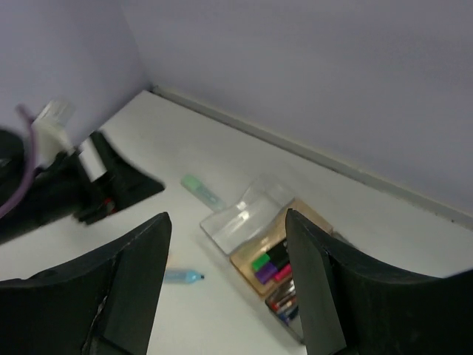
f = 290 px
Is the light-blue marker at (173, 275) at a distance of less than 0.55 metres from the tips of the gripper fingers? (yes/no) Yes.
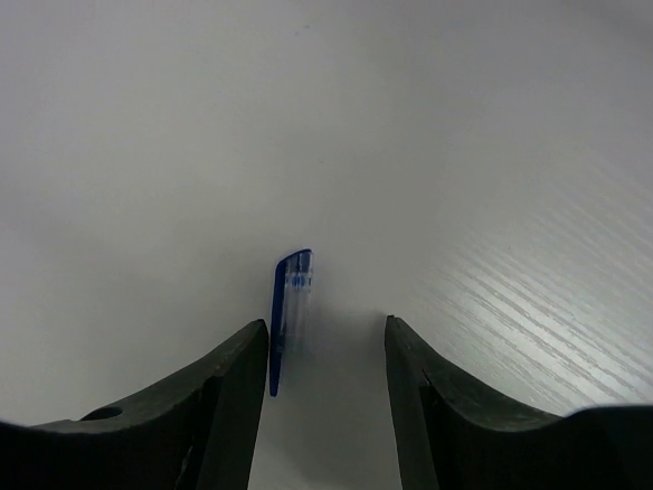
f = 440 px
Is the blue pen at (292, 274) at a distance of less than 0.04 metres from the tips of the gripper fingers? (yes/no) Yes.
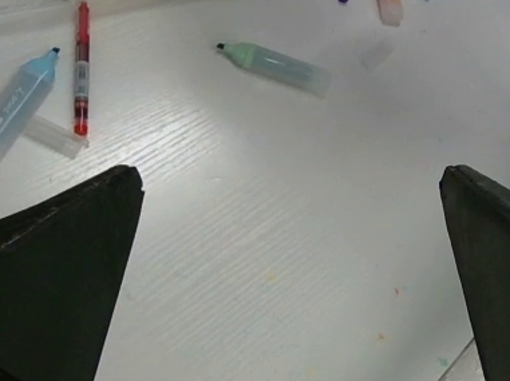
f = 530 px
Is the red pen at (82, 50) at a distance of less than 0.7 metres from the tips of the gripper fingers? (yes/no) Yes.
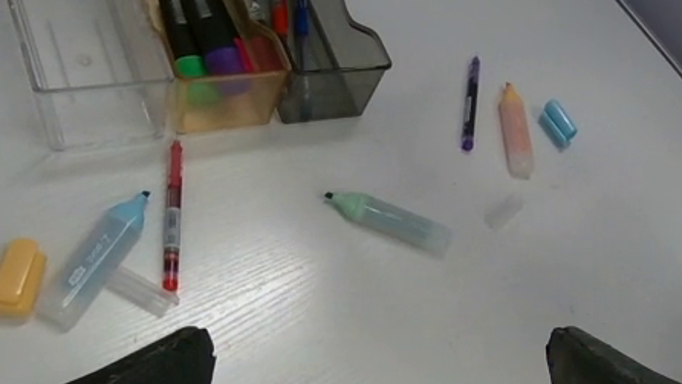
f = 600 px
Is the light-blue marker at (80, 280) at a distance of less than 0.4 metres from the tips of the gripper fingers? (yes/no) Yes.
